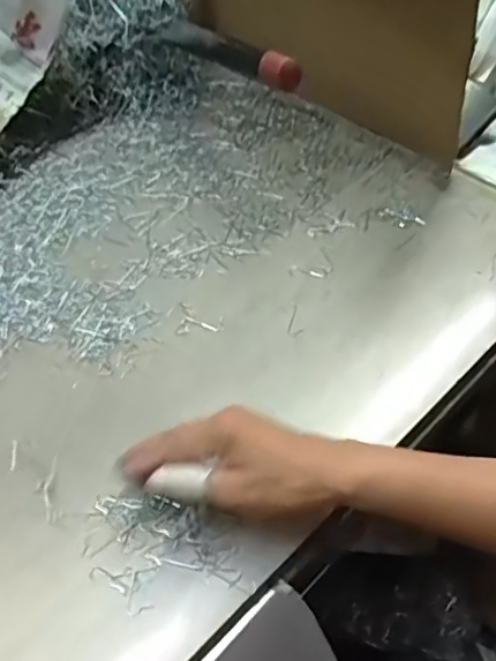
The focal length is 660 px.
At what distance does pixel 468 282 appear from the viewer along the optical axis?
2.028 ft

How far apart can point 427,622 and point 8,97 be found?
0.928 m

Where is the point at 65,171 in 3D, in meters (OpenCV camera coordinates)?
(-0.184, -0.153, 0.747)

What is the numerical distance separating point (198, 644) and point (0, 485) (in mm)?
193

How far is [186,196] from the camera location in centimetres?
70.8

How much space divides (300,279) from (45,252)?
238 millimetres

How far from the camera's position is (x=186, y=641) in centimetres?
39.6

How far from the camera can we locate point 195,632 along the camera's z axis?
1.310 ft

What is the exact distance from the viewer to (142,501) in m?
0.464

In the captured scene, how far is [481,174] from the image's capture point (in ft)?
2.356

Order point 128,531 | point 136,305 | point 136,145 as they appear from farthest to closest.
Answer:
point 136,145, point 136,305, point 128,531

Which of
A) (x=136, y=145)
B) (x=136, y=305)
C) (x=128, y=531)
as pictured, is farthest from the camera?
(x=136, y=145)

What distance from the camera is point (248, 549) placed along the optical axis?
1.404 feet

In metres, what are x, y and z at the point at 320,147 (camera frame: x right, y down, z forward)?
(0.080, -0.186, 0.755)

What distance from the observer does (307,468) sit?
0.395 metres

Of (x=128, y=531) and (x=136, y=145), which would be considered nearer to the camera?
(x=128, y=531)

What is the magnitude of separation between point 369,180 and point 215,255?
0.597ft

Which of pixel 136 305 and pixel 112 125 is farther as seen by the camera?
pixel 112 125

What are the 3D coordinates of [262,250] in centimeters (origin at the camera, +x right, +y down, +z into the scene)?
(1.6, -6.8, 64.6)

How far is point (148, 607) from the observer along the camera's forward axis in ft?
1.355

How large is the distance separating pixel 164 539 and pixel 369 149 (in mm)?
486

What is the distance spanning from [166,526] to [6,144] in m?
0.493

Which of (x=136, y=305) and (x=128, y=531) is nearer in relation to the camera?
(x=128, y=531)
